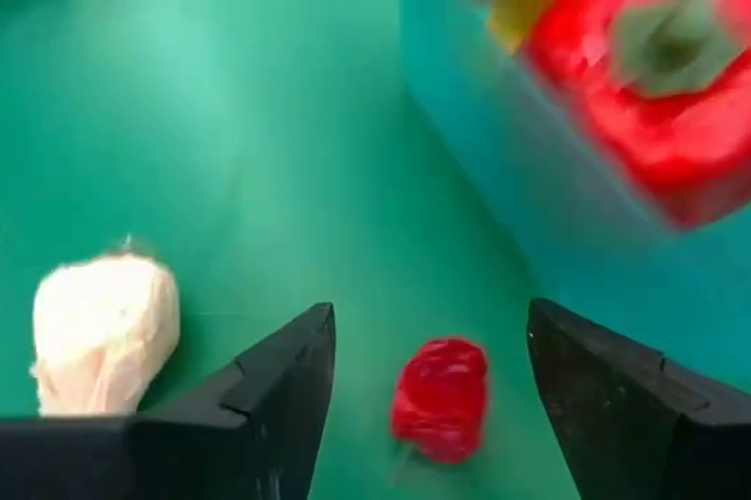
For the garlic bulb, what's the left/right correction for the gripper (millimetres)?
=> left: 89
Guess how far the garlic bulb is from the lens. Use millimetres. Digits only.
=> 128
